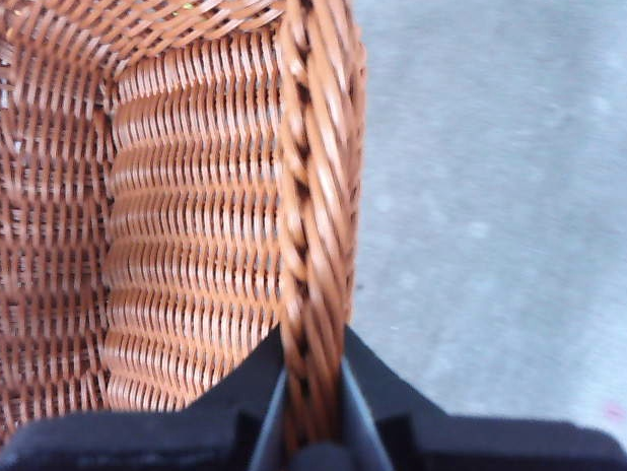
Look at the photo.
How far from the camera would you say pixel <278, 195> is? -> 18.8 cm
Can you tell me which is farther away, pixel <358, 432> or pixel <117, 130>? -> pixel <117, 130>
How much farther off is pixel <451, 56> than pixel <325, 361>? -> 20.9 cm
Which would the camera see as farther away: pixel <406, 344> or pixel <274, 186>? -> pixel <406, 344>
